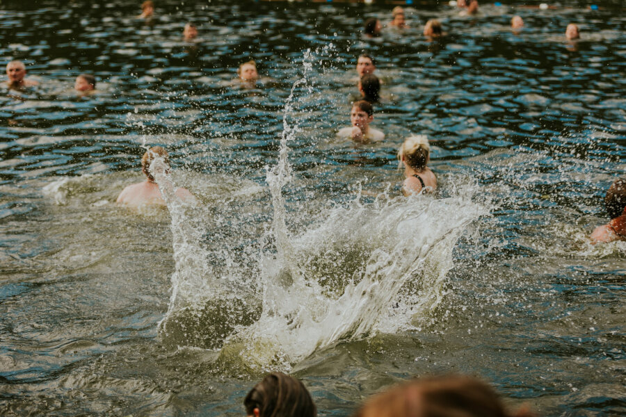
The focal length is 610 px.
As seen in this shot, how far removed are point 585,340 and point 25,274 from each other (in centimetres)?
609

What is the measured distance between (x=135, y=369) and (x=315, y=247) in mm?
2715

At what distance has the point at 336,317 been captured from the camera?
5711 mm

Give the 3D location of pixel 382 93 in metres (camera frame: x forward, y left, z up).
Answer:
(13.89, -1.60, 2.63)

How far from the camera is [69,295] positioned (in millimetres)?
6711

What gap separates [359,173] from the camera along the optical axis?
10055 mm

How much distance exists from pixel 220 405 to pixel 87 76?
1114cm

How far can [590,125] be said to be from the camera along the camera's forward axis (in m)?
11.6

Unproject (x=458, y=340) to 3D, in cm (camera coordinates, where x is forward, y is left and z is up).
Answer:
(571, -136, -124)

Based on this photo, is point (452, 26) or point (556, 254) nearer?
point (556, 254)

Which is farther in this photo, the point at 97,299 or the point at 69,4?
the point at 69,4

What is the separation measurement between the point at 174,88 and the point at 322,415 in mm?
10812

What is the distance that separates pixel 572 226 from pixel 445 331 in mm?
3155

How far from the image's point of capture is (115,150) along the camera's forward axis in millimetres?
11141

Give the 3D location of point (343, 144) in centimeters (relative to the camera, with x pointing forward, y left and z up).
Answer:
(1121, -56, 117)

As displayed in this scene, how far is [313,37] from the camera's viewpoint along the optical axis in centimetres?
1841

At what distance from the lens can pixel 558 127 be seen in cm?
1162

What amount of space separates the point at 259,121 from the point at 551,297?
7318 mm

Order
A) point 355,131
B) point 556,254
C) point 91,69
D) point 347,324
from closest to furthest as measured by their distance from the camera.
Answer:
1. point 347,324
2. point 556,254
3. point 355,131
4. point 91,69

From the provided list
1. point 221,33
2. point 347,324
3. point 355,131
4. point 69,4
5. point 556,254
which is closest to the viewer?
point 347,324

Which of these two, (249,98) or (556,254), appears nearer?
(556,254)

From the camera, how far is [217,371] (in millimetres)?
5305

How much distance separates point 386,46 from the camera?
1791cm
